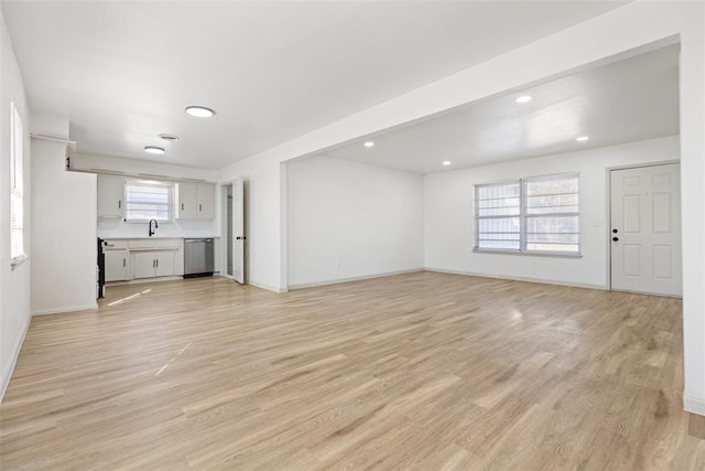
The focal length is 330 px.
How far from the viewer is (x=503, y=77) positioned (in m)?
2.76

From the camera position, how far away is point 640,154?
548cm

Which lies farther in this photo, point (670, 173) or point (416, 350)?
point (670, 173)

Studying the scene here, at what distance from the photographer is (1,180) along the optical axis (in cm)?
218

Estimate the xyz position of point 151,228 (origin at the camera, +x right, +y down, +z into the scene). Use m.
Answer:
(-4.39, -0.14, 7.23)

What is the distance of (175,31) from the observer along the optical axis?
7.93ft

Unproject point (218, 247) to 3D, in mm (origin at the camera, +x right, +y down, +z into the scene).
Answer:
(-3160, 286, 7816)

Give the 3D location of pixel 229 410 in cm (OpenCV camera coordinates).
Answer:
(-73, 104, 197)

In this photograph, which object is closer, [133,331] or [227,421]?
[227,421]

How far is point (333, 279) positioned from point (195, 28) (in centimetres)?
498

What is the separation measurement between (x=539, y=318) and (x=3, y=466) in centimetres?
461

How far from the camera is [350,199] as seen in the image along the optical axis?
704cm

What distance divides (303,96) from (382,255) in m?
4.66

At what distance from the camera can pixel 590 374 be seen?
97.1 inches

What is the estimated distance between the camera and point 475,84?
2953 mm

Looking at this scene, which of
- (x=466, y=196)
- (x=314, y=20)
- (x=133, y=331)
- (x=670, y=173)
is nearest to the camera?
(x=314, y=20)

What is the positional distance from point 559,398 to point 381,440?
1248 mm

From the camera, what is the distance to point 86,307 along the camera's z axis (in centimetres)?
448

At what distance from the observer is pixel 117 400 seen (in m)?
2.10

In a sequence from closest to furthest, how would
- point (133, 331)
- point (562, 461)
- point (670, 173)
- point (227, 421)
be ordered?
1. point (562, 461)
2. point (227, 421)
3. point (133, 331)
4. point (670, 173)

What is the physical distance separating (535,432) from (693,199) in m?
1.61

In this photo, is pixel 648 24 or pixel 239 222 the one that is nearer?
pixel 648 24

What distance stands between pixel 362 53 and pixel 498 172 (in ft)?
17.8
